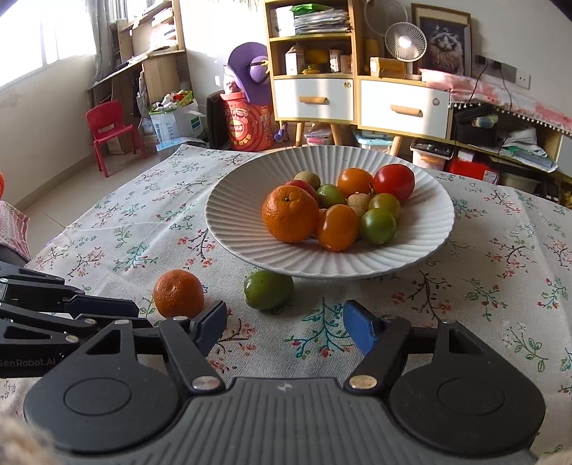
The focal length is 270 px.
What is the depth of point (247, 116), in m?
1.215
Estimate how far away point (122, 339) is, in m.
0.069
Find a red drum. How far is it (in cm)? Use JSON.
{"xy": [247, 125], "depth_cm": 124.7}
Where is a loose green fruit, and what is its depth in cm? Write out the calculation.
Location: (268, 289)
Edges: (243, 285), (290, 297)
Size in the image = √((290 − 243)² + (297 − 285)²) = 49 px
True size ≈ 3.1 cm
Distance = focal length × true size ÷ size in the image = 270 × 3.1 ÷ 49 = 17.1 cm
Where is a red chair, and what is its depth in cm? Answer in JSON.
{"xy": [111, 132], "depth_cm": 146.2}
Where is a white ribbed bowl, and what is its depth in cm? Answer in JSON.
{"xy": [236, 229], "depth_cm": 19.5}
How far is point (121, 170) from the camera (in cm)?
147.7
